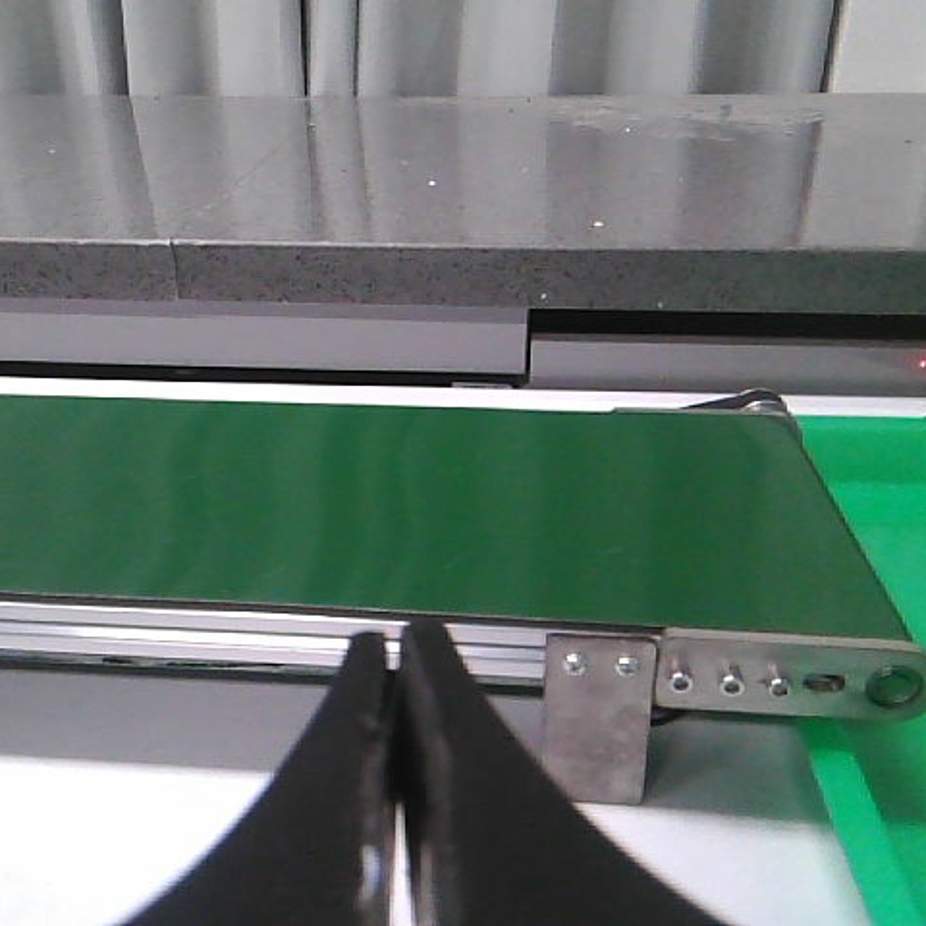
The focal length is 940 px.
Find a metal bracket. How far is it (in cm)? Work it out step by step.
Location: (599, 676)
Edge pixels: (545, 715), (649, 721)
Apparent size = √((649 - 545)² + (721 - 715)²) = 104 px
Real size ≈ 3.2 cm
Distance = focal length · real size / apparent size = 940 · 3.2 / 104 = 28.9 cm
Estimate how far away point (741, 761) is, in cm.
32.5
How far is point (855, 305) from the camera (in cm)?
54.0
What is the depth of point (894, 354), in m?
0.56
